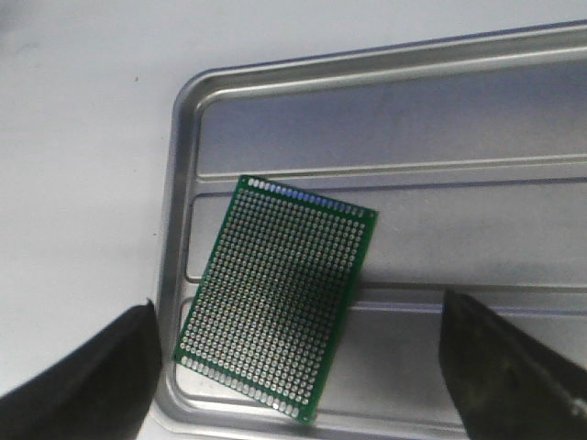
Quick check: how far is the spot at [400, 385] from the spot at [204, 146]?
a) 1.9in b) 3.1in c) 5.0in d) 1.2in
=> c) 5.0in
Tell me how far into the scene the spot at [278, 271] sits, measured from the camera.
a) 4.4in b) 11.4in c) 7.1in
=> c) 7.1in
which of the spot at [91, 53] and the spot at [322, 201] does the camera see from farther away
a) the spot at [322, 201] b) the spot at [91, 53]
=> b) the spot at [91, 53]
What's the range from the camera to the spot at [311, 107]?
a) 13.3in b) 7.6in
=> b) 7.6in
Estimate the camera's range to the spot at [392, 318].
a) 4.3in b) 6.4in
=> b) 6.4in
Camera distance of the spot at [204, 146]?
a) 8.1in b) 32.3in c) 16.1in d) 64.8in
=> a) 8.1in
What distance is there between the spot at [392, 318] and the spot at [91, 53]?
a) 12.6in b) 8.0in
=> b) 8.0in
